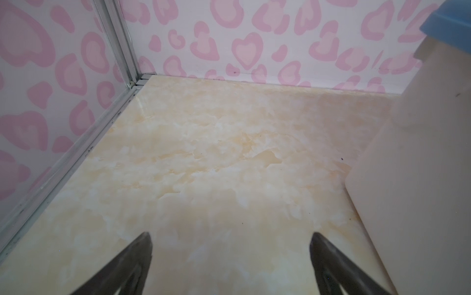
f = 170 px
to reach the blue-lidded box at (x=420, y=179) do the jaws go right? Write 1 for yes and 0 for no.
1
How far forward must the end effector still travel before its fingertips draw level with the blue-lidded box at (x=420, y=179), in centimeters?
Approximately 4.6 centimeters
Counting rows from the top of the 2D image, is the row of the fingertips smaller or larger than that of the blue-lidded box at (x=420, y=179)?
Larger
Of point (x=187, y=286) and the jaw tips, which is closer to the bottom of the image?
Point (x=187, y=286)
